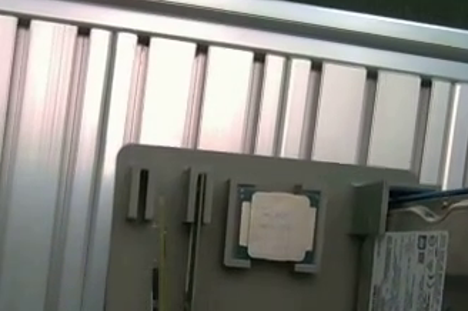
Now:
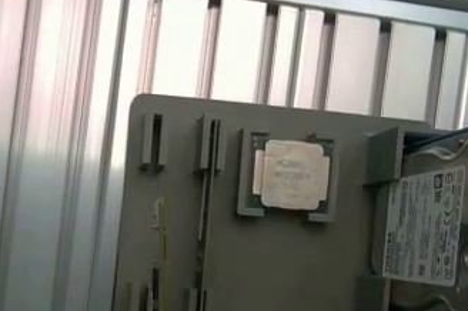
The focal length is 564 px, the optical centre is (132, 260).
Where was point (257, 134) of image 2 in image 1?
[244, 186]
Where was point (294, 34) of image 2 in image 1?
[281, 82]
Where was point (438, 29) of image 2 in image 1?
[424, 77]
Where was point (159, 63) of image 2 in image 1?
[146, 110]
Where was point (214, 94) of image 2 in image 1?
[201, 141]
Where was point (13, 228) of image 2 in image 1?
[0, 278]
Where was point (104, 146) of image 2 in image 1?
[92, 195]
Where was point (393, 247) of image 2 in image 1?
[378, 300]
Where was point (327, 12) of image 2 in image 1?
[314, 60]
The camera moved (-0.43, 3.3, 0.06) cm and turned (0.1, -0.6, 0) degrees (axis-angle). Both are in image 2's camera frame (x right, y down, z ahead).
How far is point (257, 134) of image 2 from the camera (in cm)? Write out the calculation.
Match in image 1: (244, 186)
Lens distortion: small
Corrected for the turn = (244, 186) rotated by (-0.1, 0.6, 0) degrees = (250, 187)
Shift in y = 187 - 134 = 53 px
Pixels from centre = 187 - 260 = -73 px
Depth = (focal length · move down - pixels from centre · move ahead) / shift = (564 · 3.3 - (-73) · 0.06) / 53 = (1861.2 - (-4.38)) / 53 = 1865.58 / 53 = 35.2 cm
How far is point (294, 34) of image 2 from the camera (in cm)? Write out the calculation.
Match in image 1: (281, 82)
Lens distortion: small
Corrected for the turn = (281, 82) rotated by (-0.1, 0.6, 0) degrees = (287, 83)
Shift in y = 83 - 34 = 49 px
Pixels from centre = 83 - 260 = -177 px
Depth = (focal length · move down - pixels from centre · move ahead) / shift = (564 · 3.3 - (-177) · 0.06) / 49 = (1861.2 - (-10.62)) / 49 = 1871.82 / 49 = 38.2 cm
